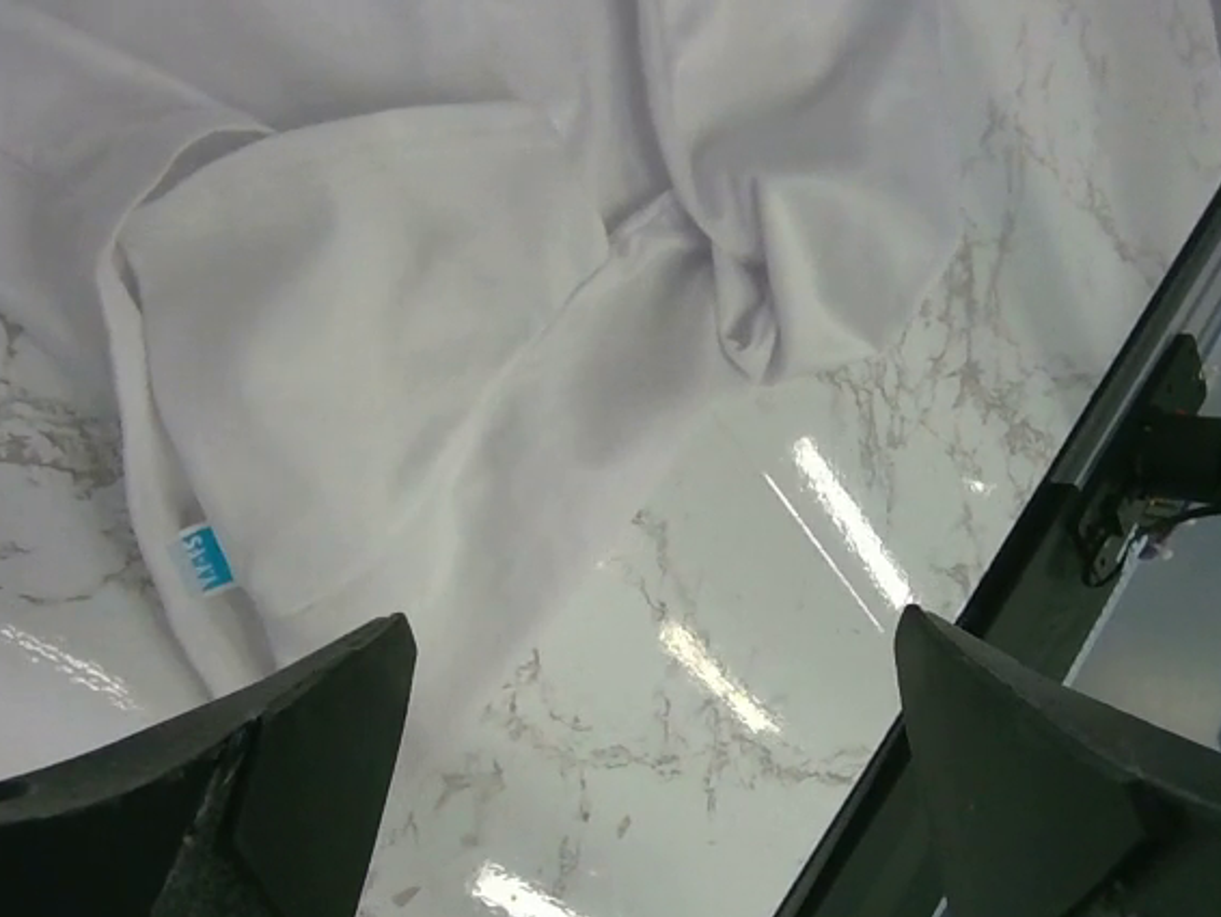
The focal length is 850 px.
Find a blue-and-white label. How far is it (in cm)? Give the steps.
Location: (206, 559)
Edges: (193, 528), (219, 592)
Span in the image = √((219 − 193)² + (592 − 528)²) = 69 px
Real span ≈ 2.2 cm
Distance = focal length × real span / span in the image = 850 × 2.2 / 69 = 27.1 cm
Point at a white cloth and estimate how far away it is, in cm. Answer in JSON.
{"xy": [417, 270], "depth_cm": 27.4}
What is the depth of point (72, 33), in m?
0.226
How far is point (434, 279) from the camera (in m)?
0.278
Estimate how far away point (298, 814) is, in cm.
10.2
